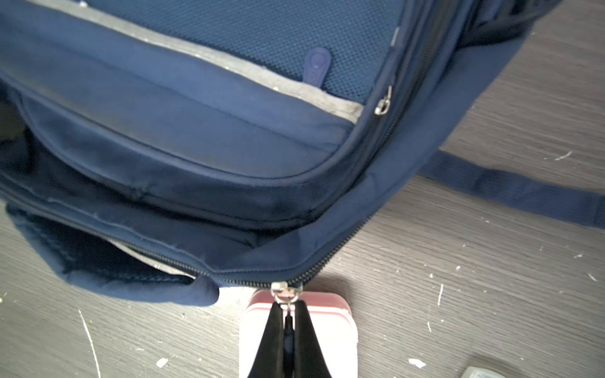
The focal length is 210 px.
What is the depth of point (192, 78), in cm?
10.5
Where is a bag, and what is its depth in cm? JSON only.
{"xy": [230, 126], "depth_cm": 10.4}
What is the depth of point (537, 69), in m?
0.16
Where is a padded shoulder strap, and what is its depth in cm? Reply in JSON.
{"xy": [458, 174], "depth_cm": 16.7}
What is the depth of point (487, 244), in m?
0.17
